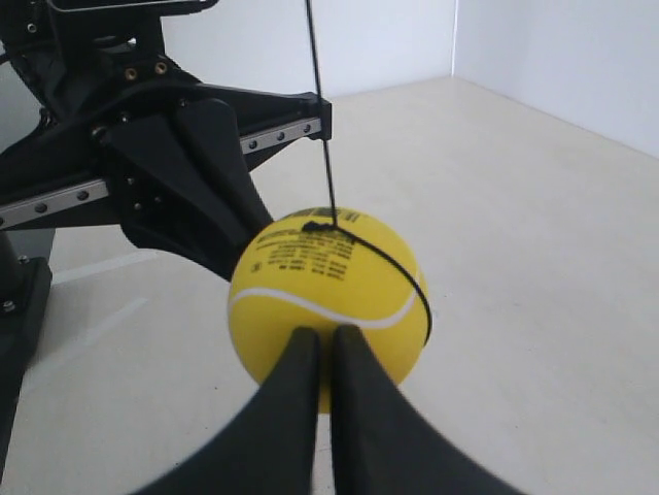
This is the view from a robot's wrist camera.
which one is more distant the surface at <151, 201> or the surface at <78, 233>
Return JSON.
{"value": "surface at <78, 233>"}

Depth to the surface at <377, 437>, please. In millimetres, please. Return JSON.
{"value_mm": 72}

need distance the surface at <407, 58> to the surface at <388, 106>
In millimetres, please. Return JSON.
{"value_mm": 129}

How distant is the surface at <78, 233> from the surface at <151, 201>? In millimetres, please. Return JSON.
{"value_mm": 422}

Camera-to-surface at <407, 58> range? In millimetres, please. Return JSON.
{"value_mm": 953}

